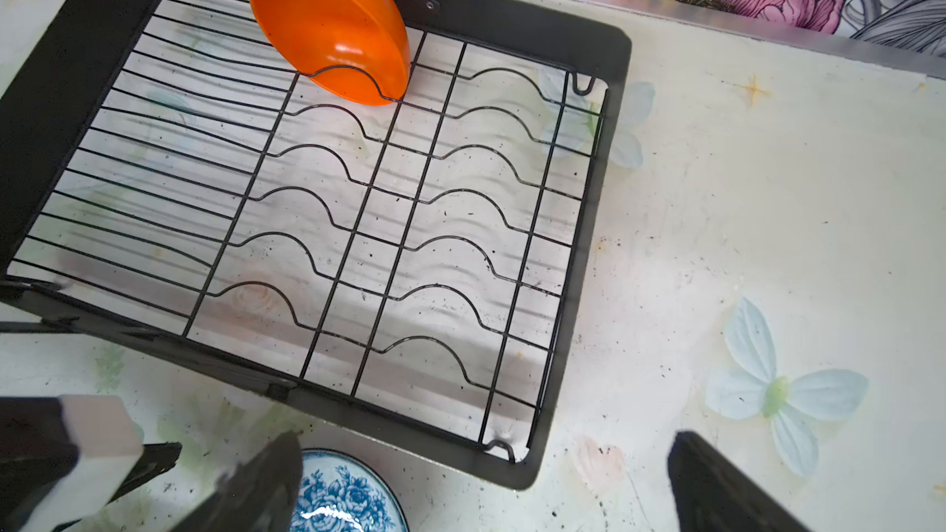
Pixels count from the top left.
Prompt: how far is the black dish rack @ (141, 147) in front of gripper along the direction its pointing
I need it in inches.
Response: 10.1 in

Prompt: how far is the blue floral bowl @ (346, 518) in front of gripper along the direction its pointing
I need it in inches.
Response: 3.4 in

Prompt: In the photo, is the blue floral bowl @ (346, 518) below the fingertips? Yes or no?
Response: yes

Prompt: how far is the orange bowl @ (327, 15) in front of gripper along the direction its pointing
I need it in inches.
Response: 10.0 in

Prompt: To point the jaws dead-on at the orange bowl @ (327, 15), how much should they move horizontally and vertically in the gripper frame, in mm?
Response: 113 mm to the left, then 101 mm up

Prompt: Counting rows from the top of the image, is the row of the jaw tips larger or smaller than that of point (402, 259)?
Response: larger

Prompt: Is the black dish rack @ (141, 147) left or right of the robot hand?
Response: left

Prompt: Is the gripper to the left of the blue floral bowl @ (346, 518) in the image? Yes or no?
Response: no

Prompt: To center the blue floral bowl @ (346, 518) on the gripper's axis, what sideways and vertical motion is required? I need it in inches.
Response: 3.6 in to the left, then 7.2 in down

